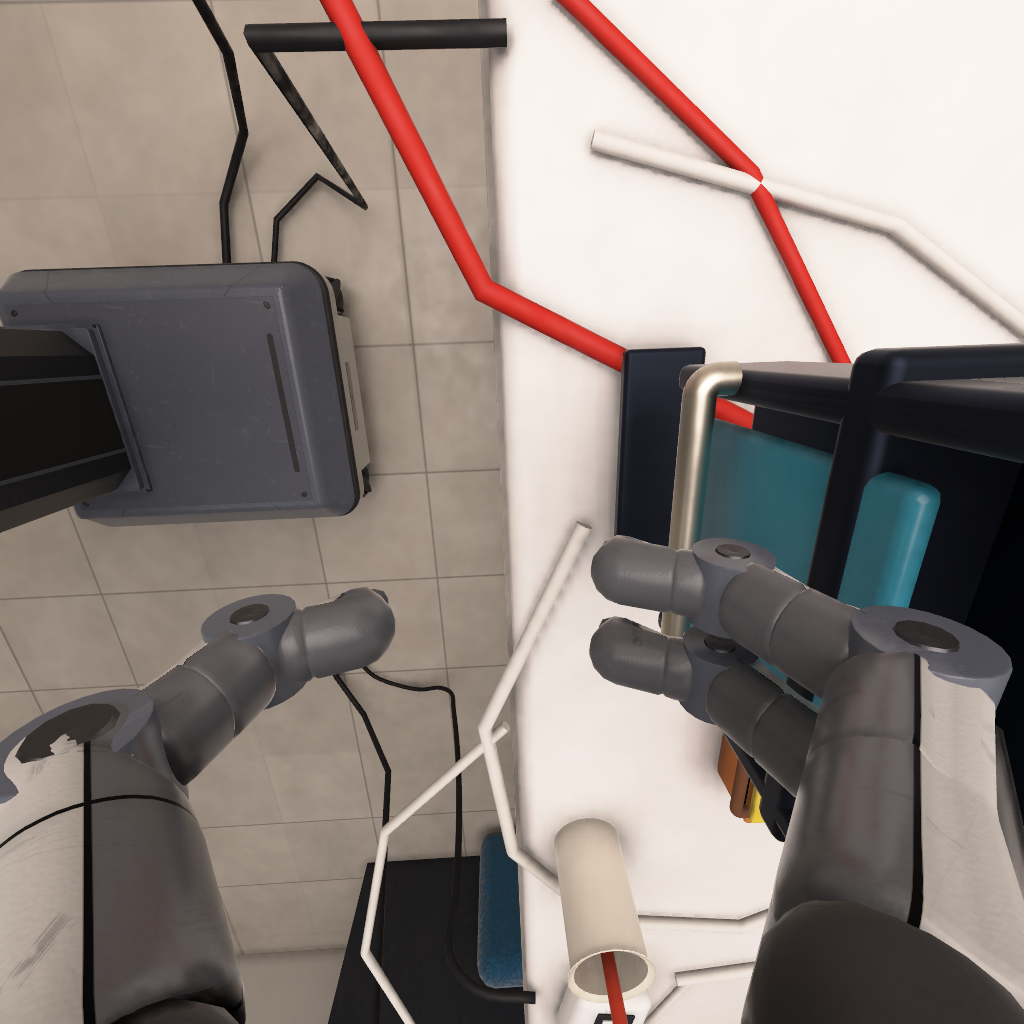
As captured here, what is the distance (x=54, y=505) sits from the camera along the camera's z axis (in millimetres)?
699

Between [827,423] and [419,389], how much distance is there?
98.5cm

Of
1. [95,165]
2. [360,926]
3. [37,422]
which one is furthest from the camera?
[360,926]

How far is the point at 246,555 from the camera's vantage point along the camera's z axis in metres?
1.187

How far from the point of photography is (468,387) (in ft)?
3.489

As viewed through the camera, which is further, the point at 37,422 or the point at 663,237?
the point at 37,422

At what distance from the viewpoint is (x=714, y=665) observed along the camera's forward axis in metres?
0.096

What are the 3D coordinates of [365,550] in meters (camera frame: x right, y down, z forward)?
(-0.389, 0.102, 1.195)

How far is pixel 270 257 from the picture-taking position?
3.142 feet

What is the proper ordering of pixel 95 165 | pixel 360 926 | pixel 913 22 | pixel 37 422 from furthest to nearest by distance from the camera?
pixel 360 926 > pixel 95 165 > pixel 37 422 > pixel 913 22

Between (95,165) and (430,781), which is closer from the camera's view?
(95,165)

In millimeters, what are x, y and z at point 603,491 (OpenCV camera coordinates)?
(72, -16, 352)

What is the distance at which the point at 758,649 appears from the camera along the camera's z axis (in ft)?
0.271

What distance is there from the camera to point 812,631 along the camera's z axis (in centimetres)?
7.3

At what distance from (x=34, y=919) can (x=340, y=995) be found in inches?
73.36

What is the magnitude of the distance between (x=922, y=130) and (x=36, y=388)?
3.355 feet

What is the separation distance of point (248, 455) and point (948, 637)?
96.1cm

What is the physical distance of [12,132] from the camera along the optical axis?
2.854ft

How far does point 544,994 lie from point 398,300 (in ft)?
3.950

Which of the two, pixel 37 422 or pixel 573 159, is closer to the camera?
pixel 573 159

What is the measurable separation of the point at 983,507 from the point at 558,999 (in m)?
0.797

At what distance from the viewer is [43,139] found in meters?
0.875

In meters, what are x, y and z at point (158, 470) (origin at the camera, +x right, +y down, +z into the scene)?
(-0.662, -0.078, 0.842)
